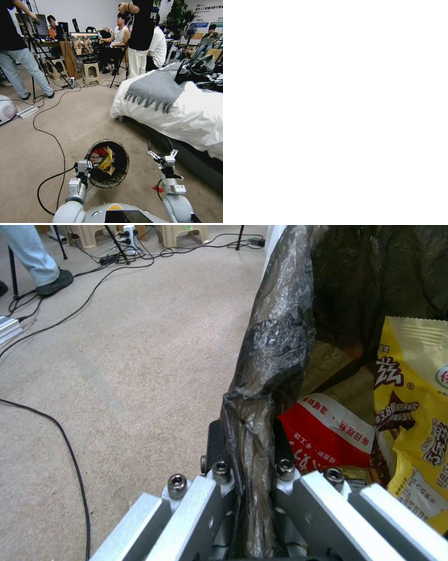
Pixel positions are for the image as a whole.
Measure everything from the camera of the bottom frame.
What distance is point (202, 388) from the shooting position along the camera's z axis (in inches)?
28.86

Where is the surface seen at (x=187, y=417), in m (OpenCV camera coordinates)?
(-0.105, 0.053, 0.661)

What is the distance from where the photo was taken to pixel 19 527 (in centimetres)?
48.3

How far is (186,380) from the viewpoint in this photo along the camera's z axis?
0.764m

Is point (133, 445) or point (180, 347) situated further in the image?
point (180, 347)

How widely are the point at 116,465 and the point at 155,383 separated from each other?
0.257 meters

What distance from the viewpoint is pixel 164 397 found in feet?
2.356

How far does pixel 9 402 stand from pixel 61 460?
0.325 metres

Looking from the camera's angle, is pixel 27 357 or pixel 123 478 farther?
pixel 27 357

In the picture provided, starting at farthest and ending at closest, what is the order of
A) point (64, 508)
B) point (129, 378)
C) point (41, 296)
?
point (41, 296)
point (129, 378)
point (64, 508)

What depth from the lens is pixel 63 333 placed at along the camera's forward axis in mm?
1004

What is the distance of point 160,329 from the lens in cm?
98.6

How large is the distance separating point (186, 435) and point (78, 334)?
0.702m

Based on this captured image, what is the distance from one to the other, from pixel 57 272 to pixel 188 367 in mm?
1083

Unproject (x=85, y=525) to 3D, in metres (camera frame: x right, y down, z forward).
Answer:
(-0.295, 0.213, 0.484)

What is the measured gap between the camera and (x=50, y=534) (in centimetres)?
47.3

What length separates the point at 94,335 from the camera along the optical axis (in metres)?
0.976
